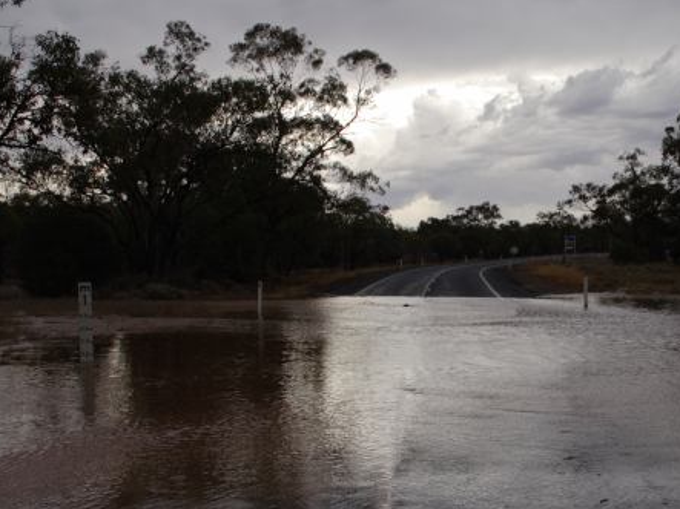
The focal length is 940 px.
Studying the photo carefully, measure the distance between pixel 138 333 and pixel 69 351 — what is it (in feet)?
14.8

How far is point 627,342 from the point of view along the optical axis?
17.5 meters

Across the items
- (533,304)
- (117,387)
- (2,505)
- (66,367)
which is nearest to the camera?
(2,505)

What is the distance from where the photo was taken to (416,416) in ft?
31.8

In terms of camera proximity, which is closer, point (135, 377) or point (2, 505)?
point (2, 505)

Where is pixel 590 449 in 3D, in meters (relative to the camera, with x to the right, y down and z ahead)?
(2.13, 1.67, 7.71)

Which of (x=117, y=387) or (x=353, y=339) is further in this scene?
(x=353, y=339)

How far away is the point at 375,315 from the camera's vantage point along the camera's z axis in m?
28.2

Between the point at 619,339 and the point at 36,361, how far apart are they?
10756 millimetres

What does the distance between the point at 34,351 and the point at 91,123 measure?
689cm

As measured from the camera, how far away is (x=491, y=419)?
935 cm

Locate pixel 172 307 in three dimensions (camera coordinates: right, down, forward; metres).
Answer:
(-5.94, 1.95, 34.70)

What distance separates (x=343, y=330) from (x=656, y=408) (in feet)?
41.6

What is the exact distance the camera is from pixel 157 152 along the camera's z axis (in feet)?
152

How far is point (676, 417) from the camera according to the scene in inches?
361

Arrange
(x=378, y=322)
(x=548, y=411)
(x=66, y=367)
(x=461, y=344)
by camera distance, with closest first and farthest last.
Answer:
(x=548, y=411) < (x=66, y=367) < (x=461, y=344) < (x=378, y=322)

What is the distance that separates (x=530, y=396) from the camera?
10.9 m

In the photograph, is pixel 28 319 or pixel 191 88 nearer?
pixel 28 319

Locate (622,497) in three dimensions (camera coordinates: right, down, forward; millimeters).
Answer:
(1922, 1660, 6130)

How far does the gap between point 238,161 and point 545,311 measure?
2452 cm

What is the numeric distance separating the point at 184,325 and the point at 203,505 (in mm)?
18218

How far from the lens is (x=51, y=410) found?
1066 centimetres

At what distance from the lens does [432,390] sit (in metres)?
11.6
